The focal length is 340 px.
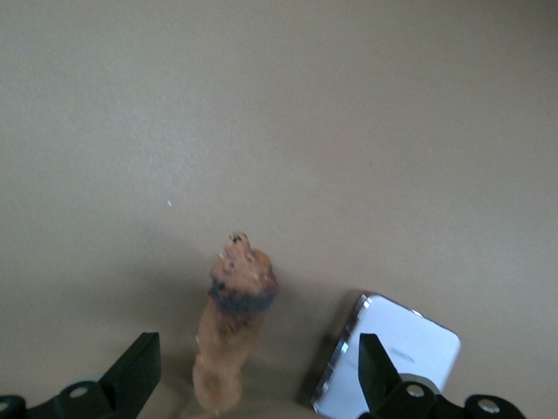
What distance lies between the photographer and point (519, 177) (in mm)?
251

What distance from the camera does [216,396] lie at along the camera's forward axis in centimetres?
17.8

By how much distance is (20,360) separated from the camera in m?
0.193

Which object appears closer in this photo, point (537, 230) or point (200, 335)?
point (200, 335)

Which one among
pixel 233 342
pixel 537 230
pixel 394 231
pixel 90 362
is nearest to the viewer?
pixel 233 342

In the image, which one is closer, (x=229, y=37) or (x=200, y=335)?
(x=200, y=335)

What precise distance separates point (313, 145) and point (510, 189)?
0.506 ft

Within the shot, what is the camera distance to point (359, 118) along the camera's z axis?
23.0cm

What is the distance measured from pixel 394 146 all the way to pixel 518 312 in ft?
0.513

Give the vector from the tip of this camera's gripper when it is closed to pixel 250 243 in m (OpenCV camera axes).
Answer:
(-0.009, -0.043, 0.052)

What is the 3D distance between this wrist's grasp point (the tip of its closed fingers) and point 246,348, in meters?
0.018

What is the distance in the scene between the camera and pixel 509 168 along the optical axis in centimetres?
25.0

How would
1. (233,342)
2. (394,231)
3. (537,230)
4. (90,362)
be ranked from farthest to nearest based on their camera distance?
1. (537,230)
2. (394,231)
3. (90,362)
4. (233,342)

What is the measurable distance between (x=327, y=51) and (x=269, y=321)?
0.183 m

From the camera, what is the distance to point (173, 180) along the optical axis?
209 mm

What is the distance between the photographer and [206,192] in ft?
0.699

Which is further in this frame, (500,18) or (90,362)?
(500,18)

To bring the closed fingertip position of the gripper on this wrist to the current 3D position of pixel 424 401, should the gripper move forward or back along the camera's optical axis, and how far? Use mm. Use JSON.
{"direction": "back", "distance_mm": 65}

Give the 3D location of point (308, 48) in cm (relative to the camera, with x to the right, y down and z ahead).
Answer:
(1.8, -11.0, 22.5)

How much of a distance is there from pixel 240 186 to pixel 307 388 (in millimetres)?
139

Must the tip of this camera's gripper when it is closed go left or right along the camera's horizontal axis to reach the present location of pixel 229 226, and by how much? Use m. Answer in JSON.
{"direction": "left", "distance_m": 0.023}

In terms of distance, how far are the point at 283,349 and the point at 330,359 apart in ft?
0.106

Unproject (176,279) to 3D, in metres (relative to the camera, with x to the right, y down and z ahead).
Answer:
(-0.065, 0.041, 0.209)

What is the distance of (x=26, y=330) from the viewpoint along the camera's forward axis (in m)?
0.193

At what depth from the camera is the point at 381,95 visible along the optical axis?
23.3 cm

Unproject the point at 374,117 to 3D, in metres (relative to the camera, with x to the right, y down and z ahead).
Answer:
(0.064, -0.066, 0.232)

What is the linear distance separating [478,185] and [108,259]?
256 millimetres
